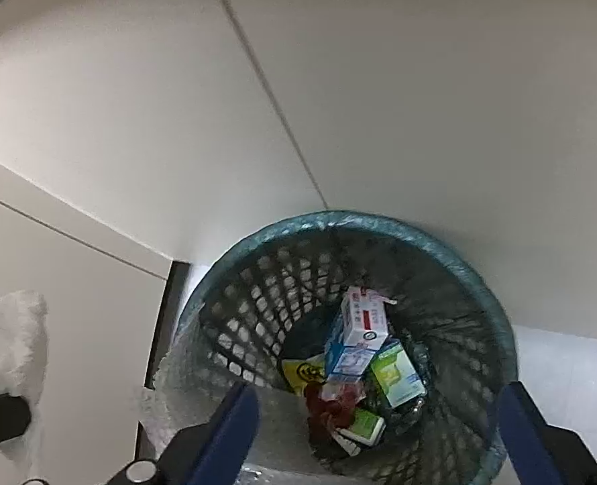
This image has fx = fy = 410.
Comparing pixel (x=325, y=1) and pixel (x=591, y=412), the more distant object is pixel (x=591, y=412).
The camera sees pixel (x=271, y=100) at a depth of 20.6 centimeters.
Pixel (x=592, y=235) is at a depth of 23.6 centimeters.
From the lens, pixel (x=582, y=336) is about 62.0 centimeters away.
